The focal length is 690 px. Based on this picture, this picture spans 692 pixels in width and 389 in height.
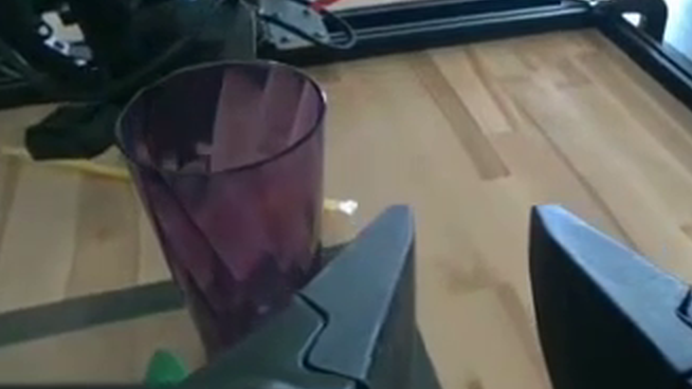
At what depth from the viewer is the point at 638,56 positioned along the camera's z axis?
0.62m

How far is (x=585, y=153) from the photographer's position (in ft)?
1.71

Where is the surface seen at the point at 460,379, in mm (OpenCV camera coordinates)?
(62, 99, 376)

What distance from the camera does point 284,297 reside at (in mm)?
338

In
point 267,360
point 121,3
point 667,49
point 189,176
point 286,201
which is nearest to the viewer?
point 267,360

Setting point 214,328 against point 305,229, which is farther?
point 214,328

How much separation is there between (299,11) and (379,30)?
0.08 m

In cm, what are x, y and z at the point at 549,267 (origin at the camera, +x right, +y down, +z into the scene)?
(2.8, 1.0, 9.4)

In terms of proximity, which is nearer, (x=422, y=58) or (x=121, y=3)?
(x=121, y=3)

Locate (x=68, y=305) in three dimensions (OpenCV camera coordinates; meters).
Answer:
(-0.162, 0.064, 0.435)

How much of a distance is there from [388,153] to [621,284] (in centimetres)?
46.0

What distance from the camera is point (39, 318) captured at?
0.43m

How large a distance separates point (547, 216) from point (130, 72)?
1.250ft

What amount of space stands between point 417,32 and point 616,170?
24.2cm

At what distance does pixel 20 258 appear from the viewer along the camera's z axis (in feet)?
1.53

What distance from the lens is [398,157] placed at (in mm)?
528

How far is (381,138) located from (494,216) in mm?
122

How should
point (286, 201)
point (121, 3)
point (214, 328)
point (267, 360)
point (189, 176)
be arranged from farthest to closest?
point (121, 3), point (214, 328), point (286, 201), point (189, 176), point (267, 360)

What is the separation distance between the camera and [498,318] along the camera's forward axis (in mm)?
405

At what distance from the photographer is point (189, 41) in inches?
16.67

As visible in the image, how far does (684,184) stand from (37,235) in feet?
1.49

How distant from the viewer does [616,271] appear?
0.259ft

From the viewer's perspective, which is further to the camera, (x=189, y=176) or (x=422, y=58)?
(x=422, y=58)
